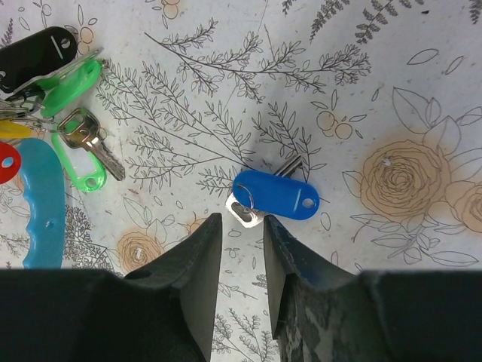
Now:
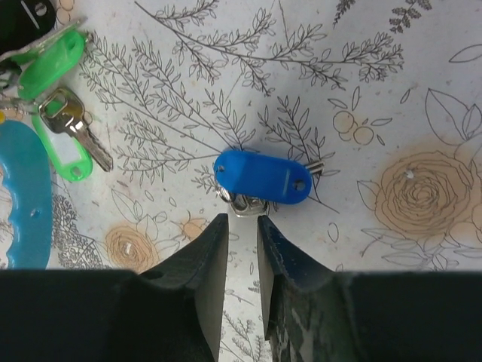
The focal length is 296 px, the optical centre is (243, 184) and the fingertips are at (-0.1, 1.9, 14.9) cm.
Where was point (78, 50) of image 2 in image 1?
[95, 74]
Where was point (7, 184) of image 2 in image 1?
[28, 195]
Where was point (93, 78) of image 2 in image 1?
[108, 98]
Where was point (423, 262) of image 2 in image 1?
[409, 243]
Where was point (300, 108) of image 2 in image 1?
[288, 111]
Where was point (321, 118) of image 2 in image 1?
[306, 119]
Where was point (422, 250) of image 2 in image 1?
[406, 230]
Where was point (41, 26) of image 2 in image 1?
[64, 56]
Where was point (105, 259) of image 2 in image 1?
[117, 266]
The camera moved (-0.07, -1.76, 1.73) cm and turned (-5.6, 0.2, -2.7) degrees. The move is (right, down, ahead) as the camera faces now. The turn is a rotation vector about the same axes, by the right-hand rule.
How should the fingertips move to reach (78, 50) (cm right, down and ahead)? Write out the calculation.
Same point in image 1: (95, 74)
Lens distortion: small
Without the rotation = (95, 74) rotated by (5.6, -0.2, 2.7) degrees = (93, 32)
Disparity in y = 32 - 50 = -18 px
Pixels from centre = 32 - 184 = -152 px
Depth = (focal length × move down - pixels from centre × move ahead) / disparity = (296 × (-1.76) - (-152) × 1.73) / (-18) = (-520.96 - (-262.96)) / (-18) = -258 / (-18) = 14.3 cm
Right of the camera = (x - centre x) × depth / focal length = (78 - 243) × 14.3 / 296 = -8.0 cm
Down from the camera = (y - centre y) × depth / focal length = (50 - 184) × 14.3 / 296 = -6.5 cm
Offset = (right, down, depth) - fingertips = (-8.0, -6.5, 14.3) - (-0.1, 1.9, 14.9) = (-7.9, -8.4, -0.6) cm
Between the fingers? no
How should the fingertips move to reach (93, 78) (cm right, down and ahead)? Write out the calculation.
Same point in image 1: (108, 98)
Lens distortion: small
Without the rotation = (108, 98) rotated by (5.6, -0.2, 2.7) degrees = (107, 59)
Disparity in y = 59 - 78 = -19 px
Pixels from centre = 59 - 184 = -125 px
Depth = (focal length × move down - pixels from centre × move ahead) / disparity = (296 × (-1.76) - (-125) × 1.73) / (-19) = (-520.96 - (-216.25)) / (-19) = -304.71 / (-19) = 16.0 cm
Right of the camera = (x - centre x) × depth / focal length = (93 - 243) × 16.0 / 296 = -8.1 cm
Down from the camera = (y - centre y) × depth / focal length = (78 - 184) × 16.0 / 296 = -5.7 cm
Offset = (right, down, depth) - fingertips = (-8.1, -5.7, 16.0) - (-0.1, 1.9, 14.9) = (-8.0, -7.6, 1.1) cm
Between the fingers? no
